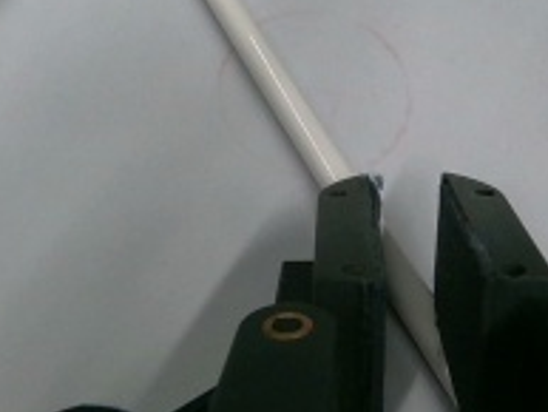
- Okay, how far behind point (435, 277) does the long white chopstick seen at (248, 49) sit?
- 3.5 cm
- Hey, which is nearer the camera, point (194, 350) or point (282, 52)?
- point (194, 350)
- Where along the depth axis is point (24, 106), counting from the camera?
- 12.4 cm
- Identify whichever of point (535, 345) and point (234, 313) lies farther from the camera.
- point (234, 313)
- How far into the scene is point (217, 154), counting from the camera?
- 12.0 cm
